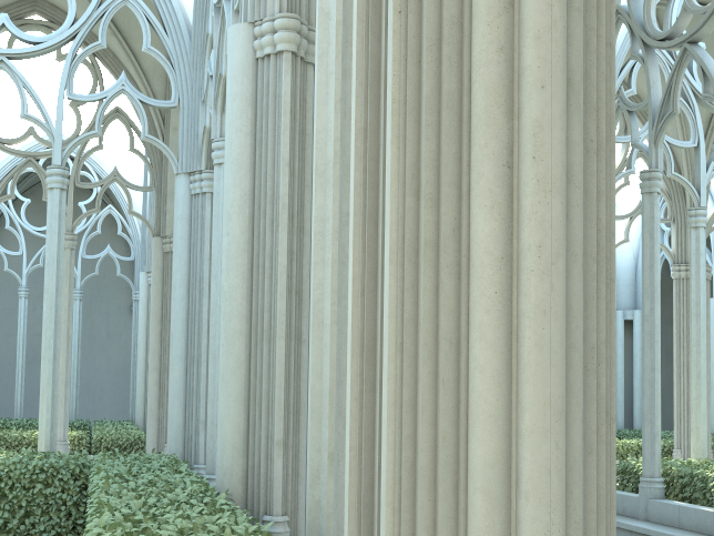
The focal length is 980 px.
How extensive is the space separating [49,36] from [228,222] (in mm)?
5586

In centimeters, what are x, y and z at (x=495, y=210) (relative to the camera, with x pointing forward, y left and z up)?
(270, -37, 15)

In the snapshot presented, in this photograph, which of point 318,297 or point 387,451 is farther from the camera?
point 318,297

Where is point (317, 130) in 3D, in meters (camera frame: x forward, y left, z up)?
(5.11, 0.21, 0.70)

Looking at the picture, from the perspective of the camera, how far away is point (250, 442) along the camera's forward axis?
20.7 feet

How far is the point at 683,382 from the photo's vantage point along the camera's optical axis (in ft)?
57.9

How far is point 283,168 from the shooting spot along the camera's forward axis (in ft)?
21.1

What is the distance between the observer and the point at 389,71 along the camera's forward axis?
292 centimetres

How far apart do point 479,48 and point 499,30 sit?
0.07m

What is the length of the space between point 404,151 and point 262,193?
12.2 feet

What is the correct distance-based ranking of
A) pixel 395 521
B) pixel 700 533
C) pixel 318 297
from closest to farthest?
pixel 395 521, pixel 318 297, pixel 700 533

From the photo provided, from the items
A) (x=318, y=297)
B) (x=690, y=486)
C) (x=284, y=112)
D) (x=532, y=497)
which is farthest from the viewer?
(x=690, y=486)

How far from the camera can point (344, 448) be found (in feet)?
16.2

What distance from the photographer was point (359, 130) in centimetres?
328

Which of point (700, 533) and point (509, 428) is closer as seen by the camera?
point (509, 428)

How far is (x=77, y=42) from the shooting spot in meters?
11.0

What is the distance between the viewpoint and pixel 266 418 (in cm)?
627

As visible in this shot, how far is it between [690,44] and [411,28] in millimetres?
8280

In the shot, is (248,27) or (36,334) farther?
(36,334)

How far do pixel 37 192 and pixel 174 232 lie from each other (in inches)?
704

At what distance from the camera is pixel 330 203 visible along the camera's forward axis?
5019mm

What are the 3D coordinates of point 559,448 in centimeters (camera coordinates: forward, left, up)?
(257, -52, -47)

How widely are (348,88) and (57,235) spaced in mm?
6454
